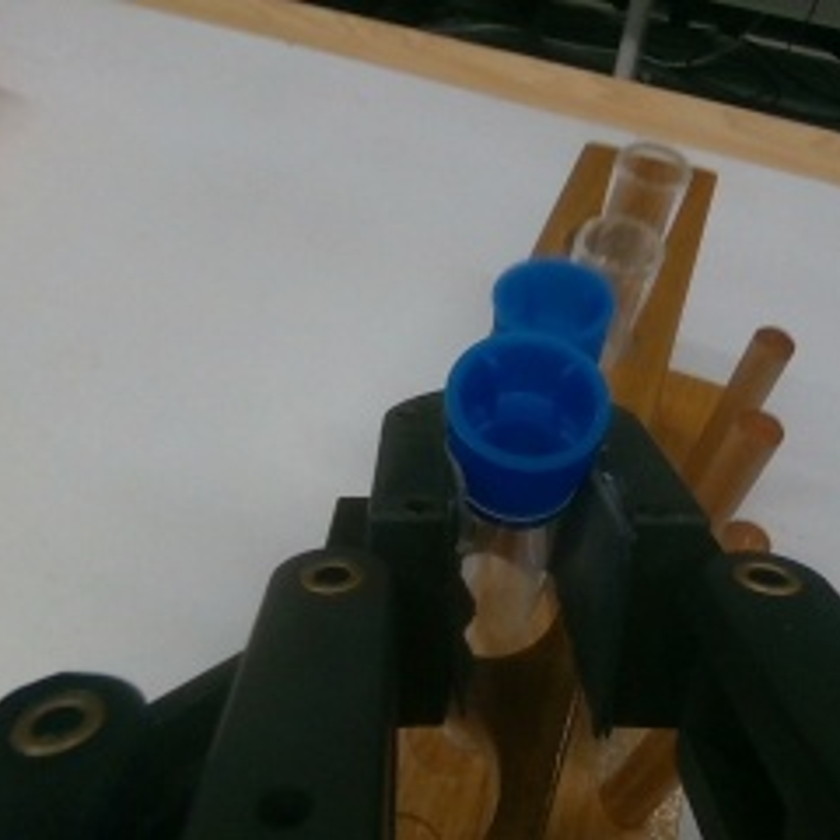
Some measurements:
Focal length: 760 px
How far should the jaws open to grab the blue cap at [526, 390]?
1.7 centimeters
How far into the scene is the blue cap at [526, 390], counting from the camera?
8.6 centimeters
